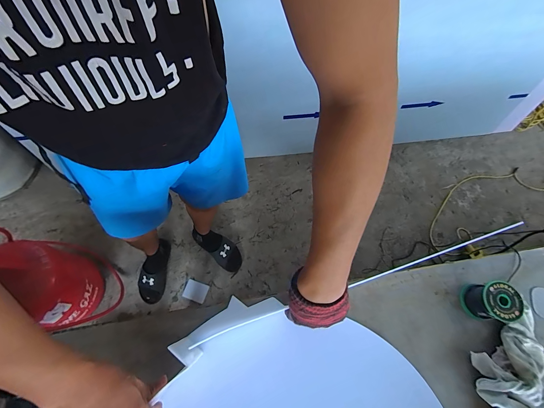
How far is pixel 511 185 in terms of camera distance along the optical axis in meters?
1.541

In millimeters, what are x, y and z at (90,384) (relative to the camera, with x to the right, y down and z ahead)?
(-216, 215, 323)

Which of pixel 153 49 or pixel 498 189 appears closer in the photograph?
pixel 153 49

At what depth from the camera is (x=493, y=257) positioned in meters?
0.594

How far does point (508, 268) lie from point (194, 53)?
727mm

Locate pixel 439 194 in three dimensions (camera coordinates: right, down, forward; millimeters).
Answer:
(912, -54, 1482)

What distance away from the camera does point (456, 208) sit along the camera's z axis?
144.9cm

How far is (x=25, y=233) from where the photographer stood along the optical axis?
130.5 cm

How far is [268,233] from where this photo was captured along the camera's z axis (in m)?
1.366

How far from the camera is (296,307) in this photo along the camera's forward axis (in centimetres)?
39.4

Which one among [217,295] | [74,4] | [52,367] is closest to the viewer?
[74,4]

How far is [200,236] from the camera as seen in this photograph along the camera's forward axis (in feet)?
3.951

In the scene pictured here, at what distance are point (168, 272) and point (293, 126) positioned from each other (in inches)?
35.93

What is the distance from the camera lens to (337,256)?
1.081ft

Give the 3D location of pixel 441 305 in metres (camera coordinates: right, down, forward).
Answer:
(0.345, 0.206, 0.554)

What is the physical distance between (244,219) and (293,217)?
0.823 ft

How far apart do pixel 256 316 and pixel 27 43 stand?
0.478 m

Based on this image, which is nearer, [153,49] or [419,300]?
[153,49]

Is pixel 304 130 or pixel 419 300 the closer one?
pixel 419 300

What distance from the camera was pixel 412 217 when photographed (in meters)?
1.413

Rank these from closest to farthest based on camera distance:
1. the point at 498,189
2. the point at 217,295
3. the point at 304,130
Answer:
the point at 217,295
the point at 304,130
the point at 498,189

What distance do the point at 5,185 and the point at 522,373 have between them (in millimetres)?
1890

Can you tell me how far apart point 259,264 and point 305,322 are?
0.917 meters
